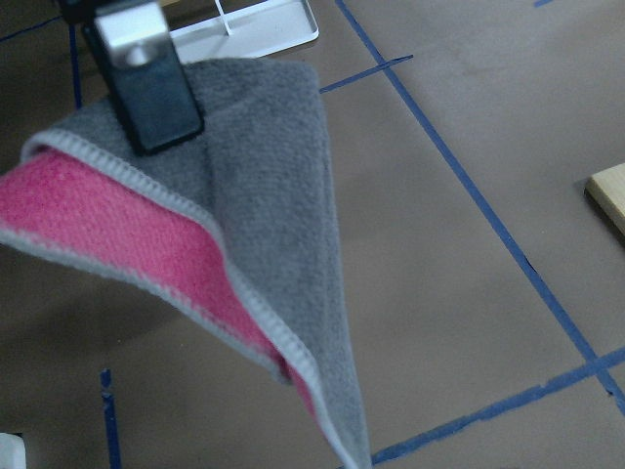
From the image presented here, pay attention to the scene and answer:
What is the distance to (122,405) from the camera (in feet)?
1.330

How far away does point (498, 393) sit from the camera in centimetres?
35.6

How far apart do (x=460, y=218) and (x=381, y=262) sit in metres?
0.089

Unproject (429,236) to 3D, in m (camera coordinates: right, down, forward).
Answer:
(0.111, 0.004, 0.436)

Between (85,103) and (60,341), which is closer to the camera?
(60,341)

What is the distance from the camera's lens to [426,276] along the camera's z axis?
41.6 cm

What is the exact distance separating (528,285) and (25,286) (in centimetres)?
51.2

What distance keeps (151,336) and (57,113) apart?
1.292 feet

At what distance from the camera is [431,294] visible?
407 mm

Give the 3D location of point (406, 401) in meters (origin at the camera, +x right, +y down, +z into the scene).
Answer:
(0.075, 0.136, 0.366)

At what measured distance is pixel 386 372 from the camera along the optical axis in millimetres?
379

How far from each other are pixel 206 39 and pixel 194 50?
0.026 metres

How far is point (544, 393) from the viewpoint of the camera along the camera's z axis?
1.149 ft

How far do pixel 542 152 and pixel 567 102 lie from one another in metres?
0.077

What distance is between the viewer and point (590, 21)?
0.541 metres

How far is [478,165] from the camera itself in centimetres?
46.7

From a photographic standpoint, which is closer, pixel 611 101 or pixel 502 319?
pixel 502 319

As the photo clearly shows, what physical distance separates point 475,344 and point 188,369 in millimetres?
253

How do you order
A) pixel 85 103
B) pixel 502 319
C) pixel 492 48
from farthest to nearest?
1. pixel 85 103
2. pixel 492 48
3. pixel 502 319

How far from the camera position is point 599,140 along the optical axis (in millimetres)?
456

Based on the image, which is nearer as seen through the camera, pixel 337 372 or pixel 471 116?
pixel 337 372

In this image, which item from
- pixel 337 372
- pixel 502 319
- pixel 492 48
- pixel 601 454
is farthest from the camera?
pixel 492 48

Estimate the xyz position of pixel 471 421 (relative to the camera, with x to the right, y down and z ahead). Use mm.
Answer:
(122, 146, 350)
